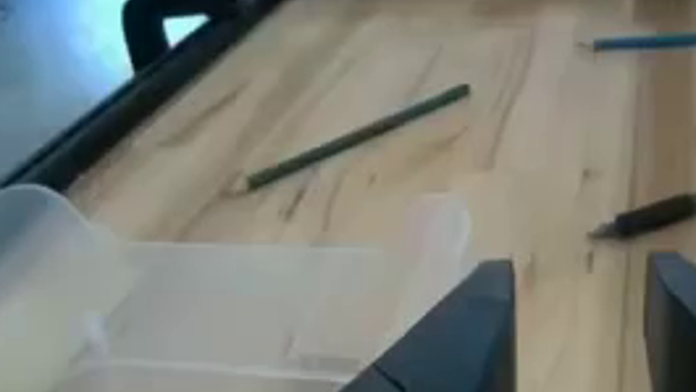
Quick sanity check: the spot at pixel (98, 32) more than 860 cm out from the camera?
no
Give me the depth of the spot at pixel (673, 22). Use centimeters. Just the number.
60.8
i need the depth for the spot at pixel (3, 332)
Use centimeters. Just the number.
39.9
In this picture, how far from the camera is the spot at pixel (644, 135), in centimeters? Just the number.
46.9
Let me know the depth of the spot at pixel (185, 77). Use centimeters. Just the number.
65.0
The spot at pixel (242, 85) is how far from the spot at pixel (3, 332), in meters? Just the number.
0.275
